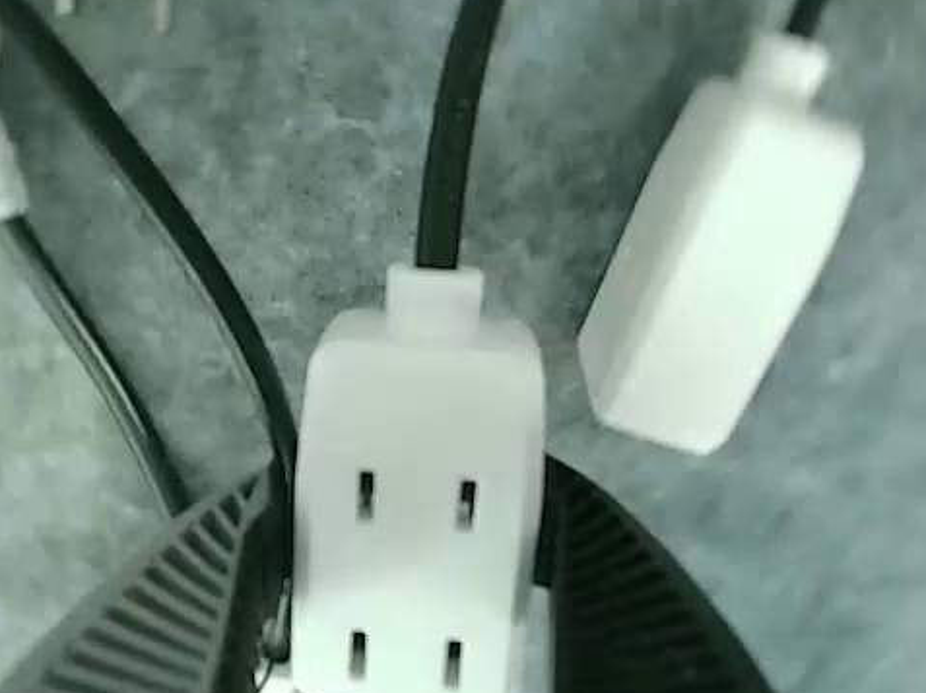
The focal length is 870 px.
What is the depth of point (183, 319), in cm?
14.7
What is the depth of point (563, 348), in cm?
15.4
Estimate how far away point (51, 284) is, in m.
0.14
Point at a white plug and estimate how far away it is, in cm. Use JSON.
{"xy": [738, 216], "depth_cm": 11.5}
